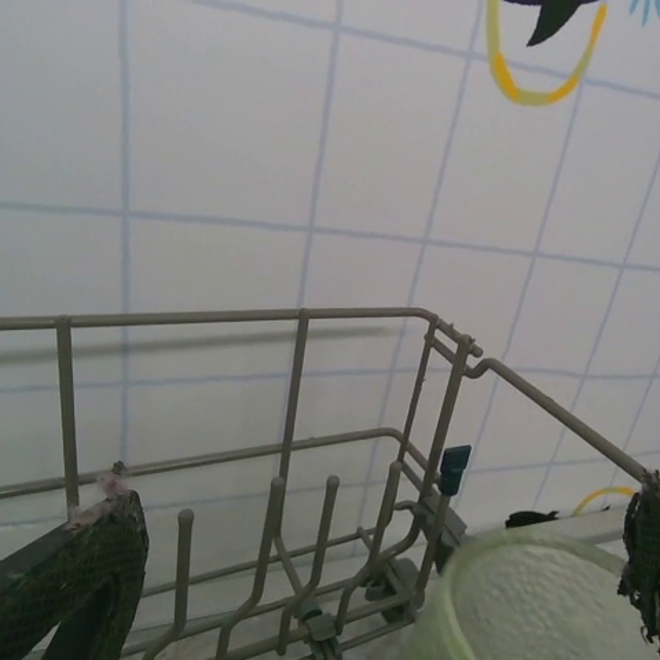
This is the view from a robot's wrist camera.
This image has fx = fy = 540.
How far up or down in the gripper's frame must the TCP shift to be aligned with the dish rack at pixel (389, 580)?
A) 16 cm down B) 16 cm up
A
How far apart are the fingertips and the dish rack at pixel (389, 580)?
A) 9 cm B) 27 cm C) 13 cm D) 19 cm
D
